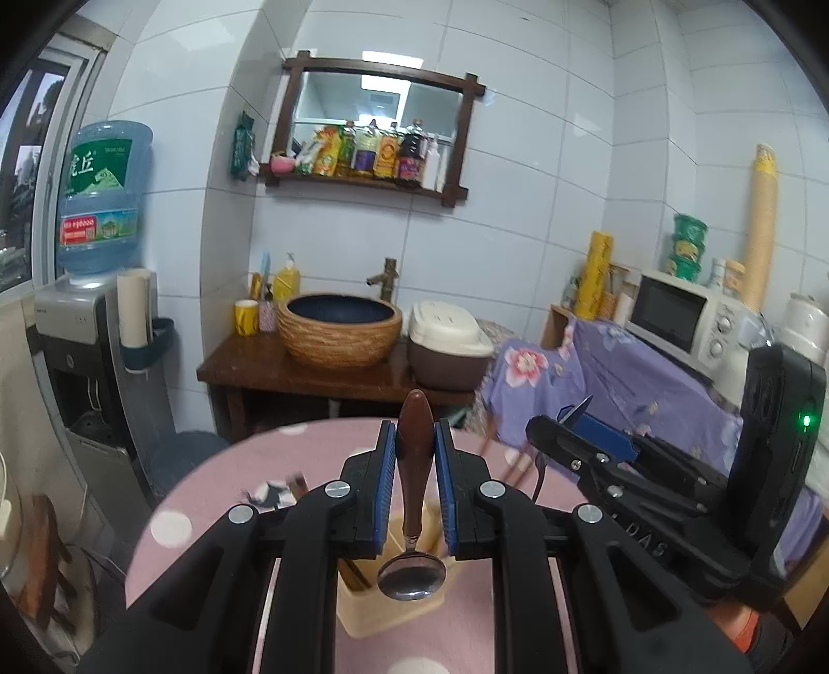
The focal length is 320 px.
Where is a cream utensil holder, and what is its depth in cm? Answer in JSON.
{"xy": [363, 617], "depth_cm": 22.2}
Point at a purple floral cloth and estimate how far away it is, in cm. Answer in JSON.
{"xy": [648, 394], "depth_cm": 76.1}
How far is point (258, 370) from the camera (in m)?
0.79
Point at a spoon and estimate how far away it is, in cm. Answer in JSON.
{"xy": [413, 467], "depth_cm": 11.5}
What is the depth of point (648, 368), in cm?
78.4
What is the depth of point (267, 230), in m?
1.04
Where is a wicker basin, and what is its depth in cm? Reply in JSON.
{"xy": [340, 332], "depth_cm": 79.2}
